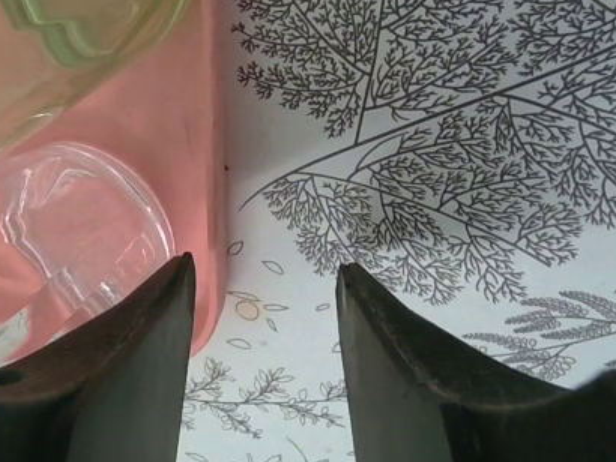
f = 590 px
**Question:** Depth-wise, pixel (215, 342) or pixel (397, 273): which comes first? Reply in plain English.
**Answer:** Measured from the camera, the closer of pixel (215, 342) and pixel (397, 273) is pixel (397, 273).

**Question:** What's the depth to pixel (293, 276)? Reply in plain English.
**Answer:** The photo places pixel (293, 276) at a depth of 170 mm.

**Question:** What depth would a depth sensor at the camera report for pixel (229, 365)? Reply in plain English.
**Answer:** In camera coordinates, pixel (229, 365) has a depth of 195 mm.

**Question:** From where this photo was taken, how far away is pixel (57, 150)? Reply in plain English.
**Answer:** From the lens, pixel (57, 150) is about 163 mm away.

**Question:** what is distance of pixel (469, 179) to the camera
Reply in plain English.
**Answer:** Along the camera's viewing axis, pixel (469, 179) is 142 mm out.

**Question:** distance from camera to pixel (179, 291)? Reply in plain English.
**Answer:** The distance between the lens and pixel (179, 291) is 123 mm.

**Question:** How long would a straight line from pixel (57, 150) to pixel (397, 273) be? Reply in plain English.
**Answer:** Pixel (57, 150) and pixel (397, 273) are 101 mm apart.

